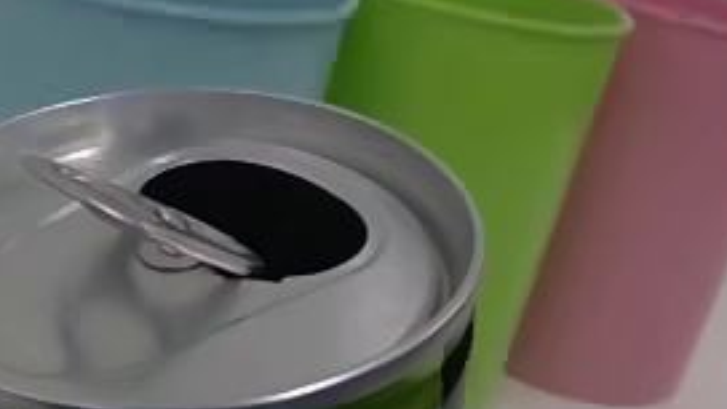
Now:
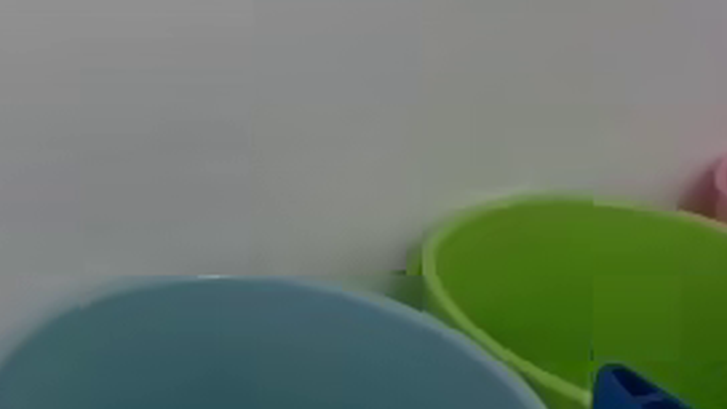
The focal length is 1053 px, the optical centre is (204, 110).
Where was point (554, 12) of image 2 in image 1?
out of view
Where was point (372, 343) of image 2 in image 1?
out of view
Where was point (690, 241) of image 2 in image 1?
out of view
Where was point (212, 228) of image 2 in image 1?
out of view
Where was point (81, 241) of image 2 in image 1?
out of view
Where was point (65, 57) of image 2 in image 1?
out of view
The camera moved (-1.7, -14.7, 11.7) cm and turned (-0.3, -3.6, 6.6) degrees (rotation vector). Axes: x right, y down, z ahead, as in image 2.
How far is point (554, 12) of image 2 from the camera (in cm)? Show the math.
In image 1: out of view, so can't triangulate
Estimated depth ≈ 41.6 cm
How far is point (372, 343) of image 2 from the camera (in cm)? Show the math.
In image 1: out of view, so can't triangulate
Estimated depth ≈ 35.3 cm
